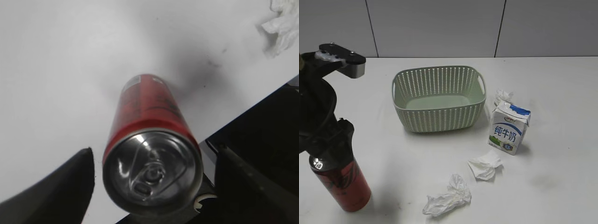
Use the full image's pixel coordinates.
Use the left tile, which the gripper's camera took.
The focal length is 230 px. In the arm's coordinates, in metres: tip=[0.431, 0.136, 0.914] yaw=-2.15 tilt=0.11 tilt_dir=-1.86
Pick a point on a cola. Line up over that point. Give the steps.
Cola: pixel (149, 140)
Where the gripper would land: (154, 165)
Offset right in the picture ~ -0.003 m
Offset up in the picture ~ 0.014 m
Picture right, in the arm's axes = (cos(yaw), sin(yaw)) = (cos(-2.15), sin(-2.15)) = (-0.547, -0.837)
Picture up, in the arm's axes = (-sin(yaw), cos(yaw)) = (0.837, -0.547)
Move = offset right * picture right + offset up * picture up = -0.003 * (-0.547, -0.837) + 0.014 * (0.837, -0.547) = (0.013, -0.005) m
Target = tip + move = (0.431, 0.136) + (0.013, -0.005) = (0.444, 0.131) m
Distance to move = sqrt(0.013**2 + (-0.005)**2) = 0.014 m
Lined up before the move (within 0.02 m)? 0.014 < 0.02, so yes
